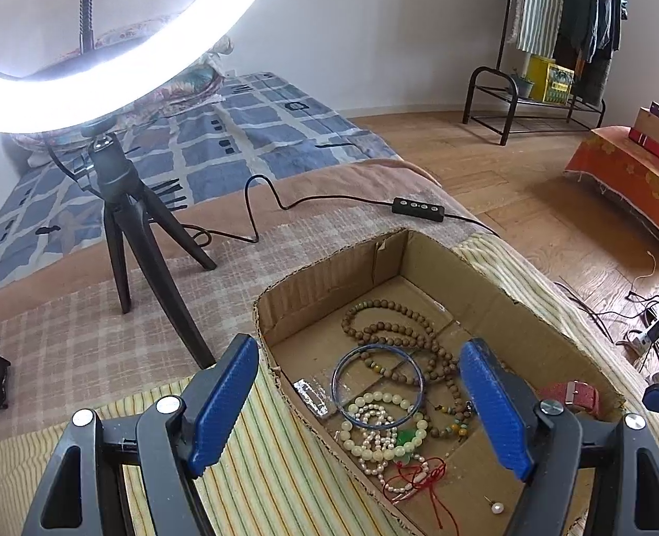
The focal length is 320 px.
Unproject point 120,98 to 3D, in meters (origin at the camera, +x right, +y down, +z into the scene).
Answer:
(-0.128, -0.099, 0.144)

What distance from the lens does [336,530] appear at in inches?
6.49

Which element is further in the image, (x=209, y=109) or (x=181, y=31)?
(x=209, y=109)

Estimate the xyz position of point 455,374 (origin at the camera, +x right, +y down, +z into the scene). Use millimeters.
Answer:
(102, 89, 242)

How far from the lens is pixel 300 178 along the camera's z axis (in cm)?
47.8

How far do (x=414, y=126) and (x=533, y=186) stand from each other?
72.3 centimetres

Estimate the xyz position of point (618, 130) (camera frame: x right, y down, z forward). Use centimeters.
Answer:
(148.2, -70.6, 104.5)

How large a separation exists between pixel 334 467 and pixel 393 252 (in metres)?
0.195

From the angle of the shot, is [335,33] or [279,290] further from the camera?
[335,33]

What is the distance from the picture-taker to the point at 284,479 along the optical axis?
19.2 centimetres

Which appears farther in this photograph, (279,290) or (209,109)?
(209,109)

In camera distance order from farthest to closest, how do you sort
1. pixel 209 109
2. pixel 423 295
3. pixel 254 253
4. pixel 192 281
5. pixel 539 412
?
1. pixel 209 109
2. pixel 254 253
3. pixel 192 281
4. pixel 423 295
5. pixel 539 412

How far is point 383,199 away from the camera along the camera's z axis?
0.438 meters

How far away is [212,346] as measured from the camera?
0.909 feet

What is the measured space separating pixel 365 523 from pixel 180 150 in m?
0.724

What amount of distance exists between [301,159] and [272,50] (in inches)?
41.81

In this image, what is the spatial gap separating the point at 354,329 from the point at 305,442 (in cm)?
10.5

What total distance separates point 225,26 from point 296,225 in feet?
0.868

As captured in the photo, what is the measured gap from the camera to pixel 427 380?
0.241 meters

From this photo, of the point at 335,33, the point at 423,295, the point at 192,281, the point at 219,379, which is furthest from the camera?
the point at 335,33

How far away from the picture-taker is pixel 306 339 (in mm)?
272

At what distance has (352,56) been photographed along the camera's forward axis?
1.380 m

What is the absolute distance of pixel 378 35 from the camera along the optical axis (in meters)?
1.335
